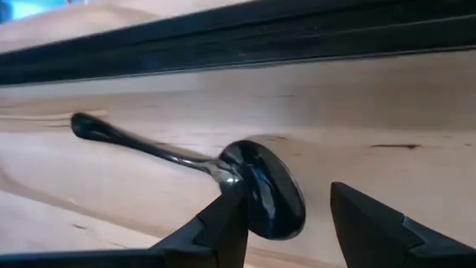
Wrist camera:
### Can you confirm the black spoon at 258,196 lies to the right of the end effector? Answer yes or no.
no

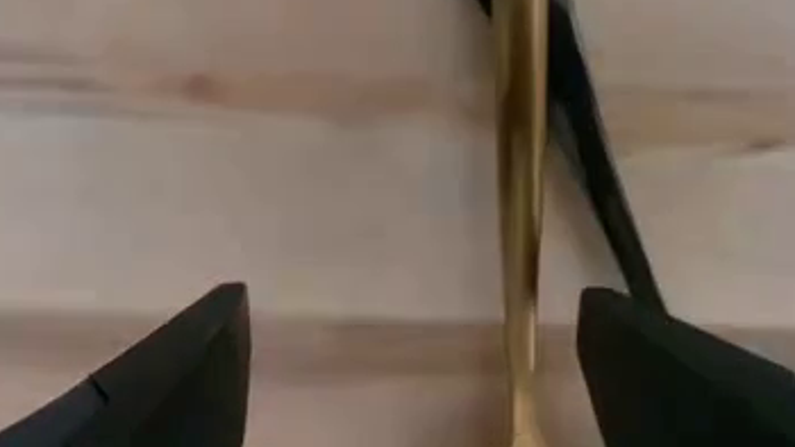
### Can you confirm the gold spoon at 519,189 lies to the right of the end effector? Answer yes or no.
yes

